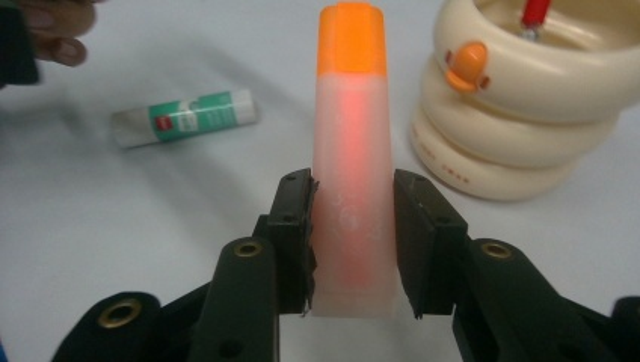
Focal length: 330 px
The breadth of the glue stick at x=177, y=119 is about 0.024 m.
In the depth comparison of the highlighter at x=352, y=214 and the cream ringed pen holder, the closer one is the highlighter.
Relative to the camera, the glue stick at x=177, y=119 sits at a depth of 0.224 m.
The maximum extent of the glue stick at x=177, y=119 is roughly 0.094 m.
